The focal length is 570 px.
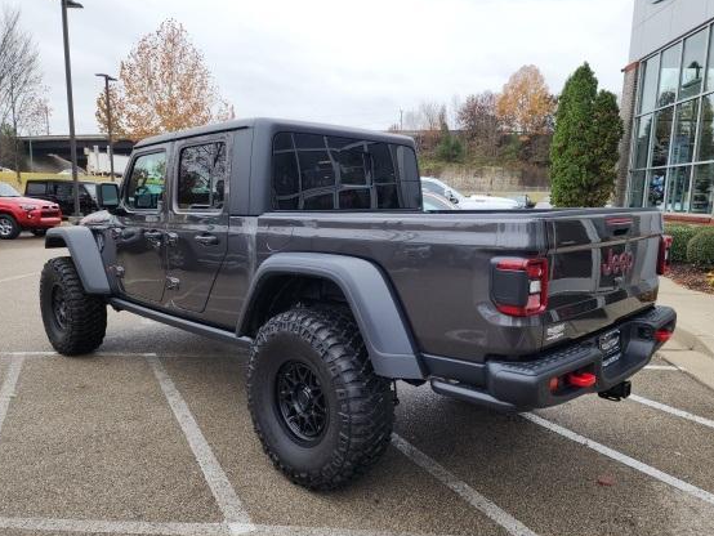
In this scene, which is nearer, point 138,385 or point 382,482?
point 382,482

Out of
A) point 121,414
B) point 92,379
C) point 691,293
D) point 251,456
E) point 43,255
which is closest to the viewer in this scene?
point 251,456

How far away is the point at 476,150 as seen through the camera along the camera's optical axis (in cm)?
6300

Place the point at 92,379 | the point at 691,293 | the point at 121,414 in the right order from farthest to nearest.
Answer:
the point at 691,293 → the point at 92,379 → the point at 121,414

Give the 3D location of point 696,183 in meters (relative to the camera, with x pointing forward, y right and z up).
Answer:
(12.91, 7.77, 1.93)

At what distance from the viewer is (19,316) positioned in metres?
6.98

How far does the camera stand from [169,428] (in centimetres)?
370

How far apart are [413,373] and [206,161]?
6.76 ft

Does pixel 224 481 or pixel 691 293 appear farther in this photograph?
pixel 691 293

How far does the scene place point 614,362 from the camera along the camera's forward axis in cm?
290

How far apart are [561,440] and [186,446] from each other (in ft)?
7.63

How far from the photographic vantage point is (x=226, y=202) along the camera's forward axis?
351 centimetres

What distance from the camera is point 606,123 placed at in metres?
16.1

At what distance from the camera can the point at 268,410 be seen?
10.1ft

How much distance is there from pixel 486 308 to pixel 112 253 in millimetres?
3485

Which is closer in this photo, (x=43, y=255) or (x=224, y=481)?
(x=224, y=481)

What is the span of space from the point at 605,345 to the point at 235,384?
2.87 meters

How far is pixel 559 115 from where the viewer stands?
56.6 ft

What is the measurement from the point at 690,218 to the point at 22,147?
69520 millimetres

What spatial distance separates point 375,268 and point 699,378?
361 cm

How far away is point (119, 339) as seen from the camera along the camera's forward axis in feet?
19.4

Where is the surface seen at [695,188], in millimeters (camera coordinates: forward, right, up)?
(12949, 7762, 1819)

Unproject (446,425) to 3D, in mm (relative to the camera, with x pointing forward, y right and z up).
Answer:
(3810, 603, -1062)
